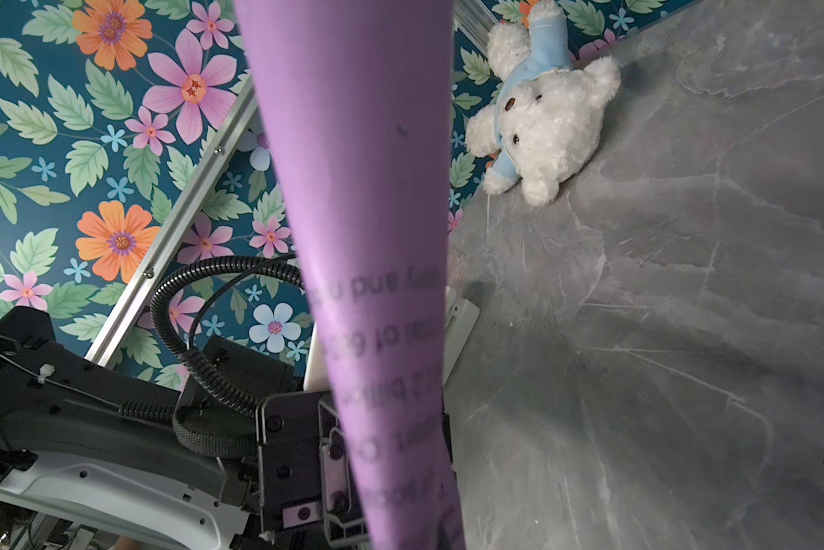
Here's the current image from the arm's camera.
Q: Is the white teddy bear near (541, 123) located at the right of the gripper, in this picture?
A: yes
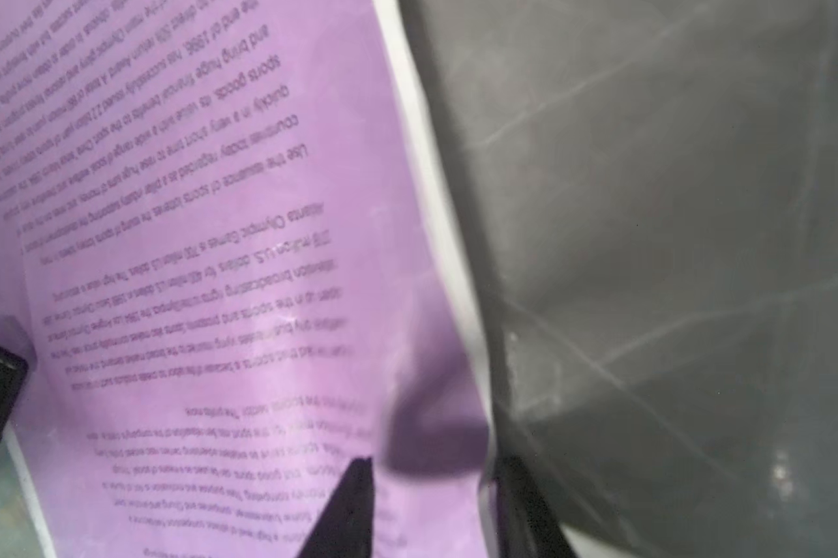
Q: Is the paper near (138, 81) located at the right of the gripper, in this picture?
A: no
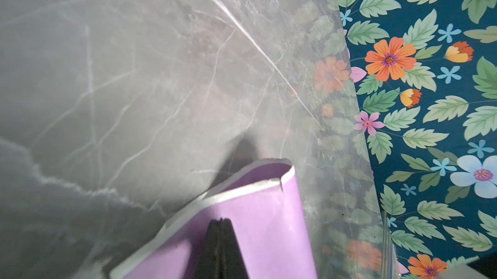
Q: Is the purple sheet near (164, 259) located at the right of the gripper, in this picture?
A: no
